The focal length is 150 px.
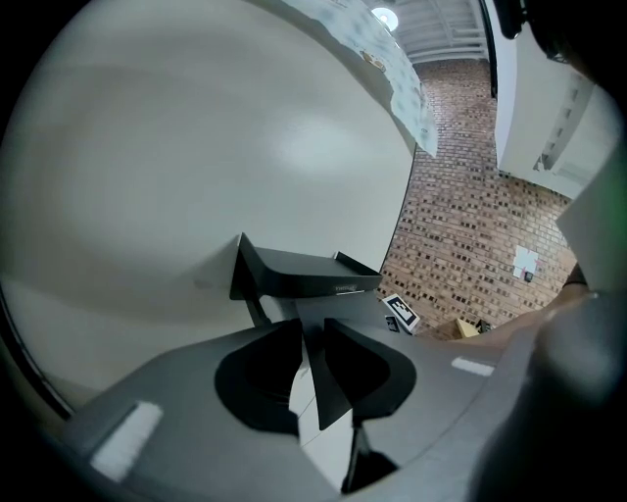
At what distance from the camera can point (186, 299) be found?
0.502 feet

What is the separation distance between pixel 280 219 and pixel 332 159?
0.131m

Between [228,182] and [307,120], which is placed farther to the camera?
[307,120]

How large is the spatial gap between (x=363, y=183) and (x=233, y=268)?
0.280 m

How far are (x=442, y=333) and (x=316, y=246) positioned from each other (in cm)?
210.8

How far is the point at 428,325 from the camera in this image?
1.447 metres

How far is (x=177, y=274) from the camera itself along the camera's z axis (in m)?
0.140

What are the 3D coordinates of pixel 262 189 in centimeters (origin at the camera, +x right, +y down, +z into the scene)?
(-6.5, -7.5, 17.3)

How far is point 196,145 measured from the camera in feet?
0.369

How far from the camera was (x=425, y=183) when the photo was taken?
1.834m

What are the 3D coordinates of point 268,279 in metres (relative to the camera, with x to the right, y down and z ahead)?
(-0.036, 0.025, 0.114)

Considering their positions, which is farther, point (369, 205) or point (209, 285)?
point (369, 205)

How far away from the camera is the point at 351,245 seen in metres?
0.311

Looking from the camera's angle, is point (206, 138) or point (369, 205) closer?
point (206, 138)

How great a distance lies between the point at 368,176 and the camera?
0.925 ft

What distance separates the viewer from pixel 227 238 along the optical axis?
16.7 cm

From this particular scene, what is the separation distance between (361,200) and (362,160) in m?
0.081

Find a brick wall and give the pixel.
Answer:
(470, 246)

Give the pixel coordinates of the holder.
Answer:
(305, 274)
